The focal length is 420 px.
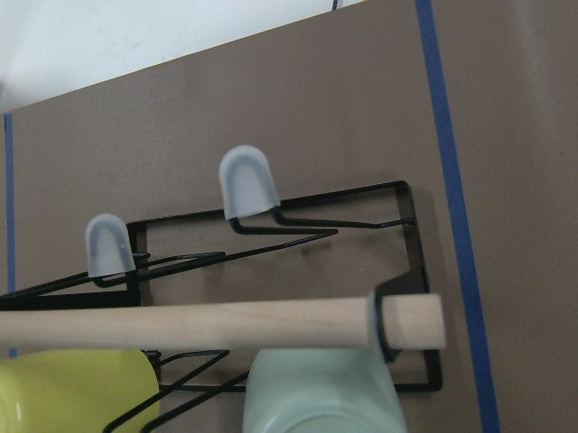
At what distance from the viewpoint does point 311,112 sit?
1.020 feet

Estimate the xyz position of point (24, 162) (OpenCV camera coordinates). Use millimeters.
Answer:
(-259, -55, 410)

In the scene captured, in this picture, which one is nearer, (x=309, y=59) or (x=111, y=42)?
(x=309, y=59)

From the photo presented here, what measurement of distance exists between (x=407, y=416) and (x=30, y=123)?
0.423 m

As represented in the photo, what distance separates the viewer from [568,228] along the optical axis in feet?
0.817

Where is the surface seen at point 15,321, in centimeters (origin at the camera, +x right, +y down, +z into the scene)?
(-10.0, 3.8, 15.3)

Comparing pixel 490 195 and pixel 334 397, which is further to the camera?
pixel 490 195

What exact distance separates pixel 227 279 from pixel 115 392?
0.427ft

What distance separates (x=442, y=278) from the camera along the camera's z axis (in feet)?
0.890

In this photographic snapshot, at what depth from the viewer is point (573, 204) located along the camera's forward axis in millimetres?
249

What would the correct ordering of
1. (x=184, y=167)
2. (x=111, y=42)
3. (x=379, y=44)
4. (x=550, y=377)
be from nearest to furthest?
(x=550, y=377)
(x=379, y=44)
(x=184, y=167)
(x=111, y=42)

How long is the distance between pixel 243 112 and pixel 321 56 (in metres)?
0.073

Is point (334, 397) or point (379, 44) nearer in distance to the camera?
point (334, 397)

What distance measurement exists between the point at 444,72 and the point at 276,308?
228 millimetres

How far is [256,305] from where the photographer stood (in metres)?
0.125

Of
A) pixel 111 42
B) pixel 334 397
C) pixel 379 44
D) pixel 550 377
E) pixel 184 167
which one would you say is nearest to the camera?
pixel 334 397

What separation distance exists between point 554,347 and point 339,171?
0.172 metres

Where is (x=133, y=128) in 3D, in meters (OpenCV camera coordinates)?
(-0.136, -0.079, 0.367)

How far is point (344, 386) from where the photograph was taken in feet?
0.470

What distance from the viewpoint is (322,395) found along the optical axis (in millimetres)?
140

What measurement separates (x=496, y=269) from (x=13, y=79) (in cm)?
60.5

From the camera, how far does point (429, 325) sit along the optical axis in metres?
0.109

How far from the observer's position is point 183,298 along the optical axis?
335mm
